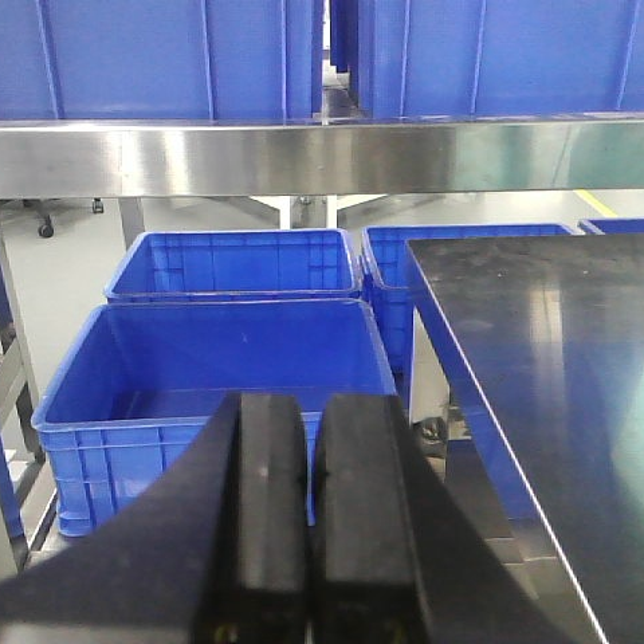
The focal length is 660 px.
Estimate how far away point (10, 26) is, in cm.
57.3
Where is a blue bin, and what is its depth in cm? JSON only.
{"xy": [248, 264], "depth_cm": 129.1}
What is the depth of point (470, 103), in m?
0.603
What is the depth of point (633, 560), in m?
0.267
